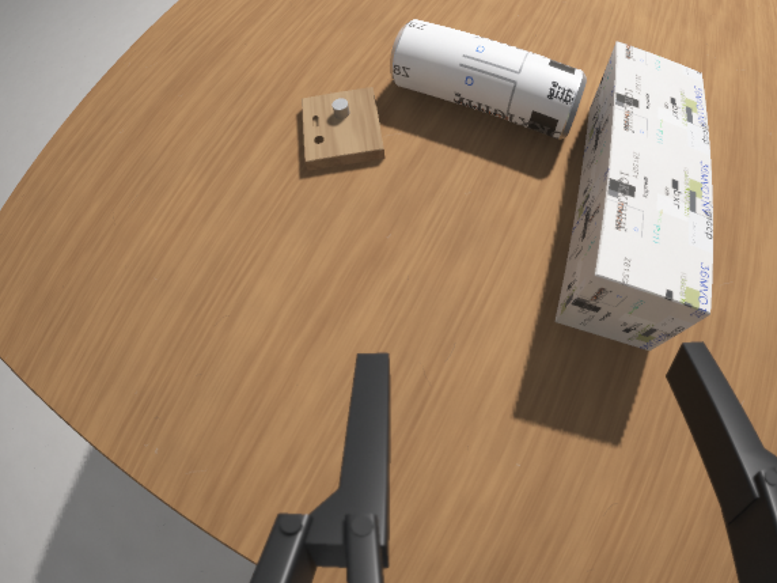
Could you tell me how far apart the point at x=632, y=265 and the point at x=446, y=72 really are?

approx. 18.1 cm

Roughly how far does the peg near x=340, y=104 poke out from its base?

approx. 1.0 cm

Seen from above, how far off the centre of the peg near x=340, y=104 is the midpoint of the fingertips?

approx. 22.6 cm

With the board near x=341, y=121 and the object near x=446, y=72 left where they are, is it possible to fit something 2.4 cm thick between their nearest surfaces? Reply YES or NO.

NO

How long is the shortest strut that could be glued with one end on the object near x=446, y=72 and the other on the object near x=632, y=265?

approx. 1.2 cm

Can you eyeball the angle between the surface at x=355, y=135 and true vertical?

approx. 90°

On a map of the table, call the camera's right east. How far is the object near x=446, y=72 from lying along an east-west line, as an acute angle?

approx. 25°

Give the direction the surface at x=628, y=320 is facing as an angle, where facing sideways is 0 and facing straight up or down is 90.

approx. 0°

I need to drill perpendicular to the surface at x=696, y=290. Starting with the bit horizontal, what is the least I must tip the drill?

approx. 90°

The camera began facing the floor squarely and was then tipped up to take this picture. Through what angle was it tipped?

approx. 21°

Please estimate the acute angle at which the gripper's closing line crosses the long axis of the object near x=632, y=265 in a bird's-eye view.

approx. 71°

